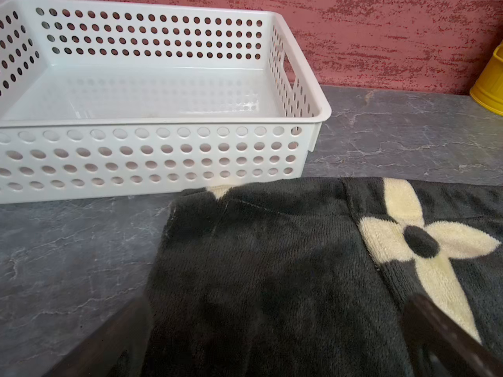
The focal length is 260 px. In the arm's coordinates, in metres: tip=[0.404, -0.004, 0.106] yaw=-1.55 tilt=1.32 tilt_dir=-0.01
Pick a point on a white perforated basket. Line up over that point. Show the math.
White perforated basket: at (113, 97)
Where the gripper would land: (260, 373)
Error right in the picture ≈ -0.199 m
Error up in the picture ≈ 0.260 m
Picture right, in the arm's axes = (cos(yaw), sin(yaw)) = (cos(-1.55), sin(-1.55)) = (0.021, -1.000)
Picture up, in the arm's axes = (-sin(yaw), cos(yaw)) = (1.000, 0.021)
Move = error right * picture right + error up * picture up = -0.199 * (0.021, -1.000) + 0.260 * (1.000, 0.021) = (0.256, 0.204) m
Target = tip + move = (0.404, -0.004) + (0.256, 0.204) = (0.660, 0.200) m
Length of the move = sqrt(0.256^2 + 0.204^2) = 0.327 m
Lined up to begin with (within 0.02 m)? 0.327 >= 0.02, so no
